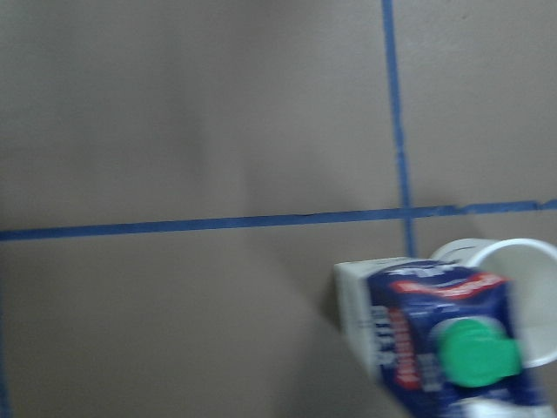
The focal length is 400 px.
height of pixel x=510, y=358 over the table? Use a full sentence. Relative to the table, the height of pixel x=510, y=358 is 17.4 cm.
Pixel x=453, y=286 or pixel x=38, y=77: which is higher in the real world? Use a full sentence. Of pixel x=453, y=286 and pixel x=38, y=77, pixel x=453, y=286 is higher.
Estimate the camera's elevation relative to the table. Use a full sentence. The camera is 38.2 cm above the table.
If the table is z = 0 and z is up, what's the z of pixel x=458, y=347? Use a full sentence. Relative to the table, the height of pixel x=458, y=347 is 17.2 cm.
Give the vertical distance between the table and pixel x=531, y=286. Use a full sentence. Relative to the table, the height of pixel x=531, y=286 is 4.5 cm.
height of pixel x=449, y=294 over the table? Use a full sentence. Relative to the table, the height of pixel x=449, y=294 is 15.2 cm.
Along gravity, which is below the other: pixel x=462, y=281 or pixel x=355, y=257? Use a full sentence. Of pixel x=462, y=281 and pixel x=355, y=257, pixel x=355, y=257 is lower.
